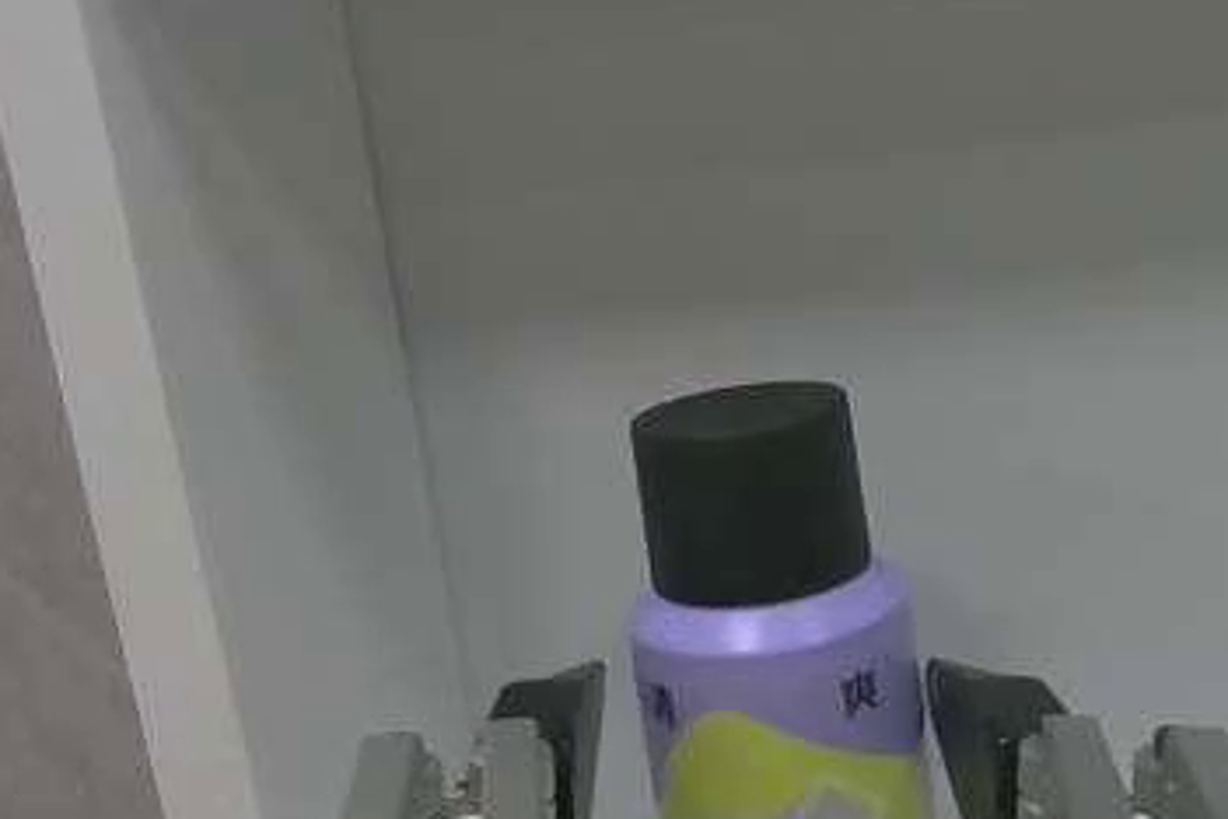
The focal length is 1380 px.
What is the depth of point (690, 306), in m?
0.286
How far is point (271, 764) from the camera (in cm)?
21.8
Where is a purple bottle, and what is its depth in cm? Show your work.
Position in the image: (774, 656)
Edges: (632, 627), (907, 596)
Size in the image = sqrt((907 - 632)**2 + (627 - 596)**2) = 277 px
Real size ~ 4.2 cm
Distance = focal length * real size / size in the image = 1380 * 4.2 / 277 = 20.9 cm
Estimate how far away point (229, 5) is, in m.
0.231
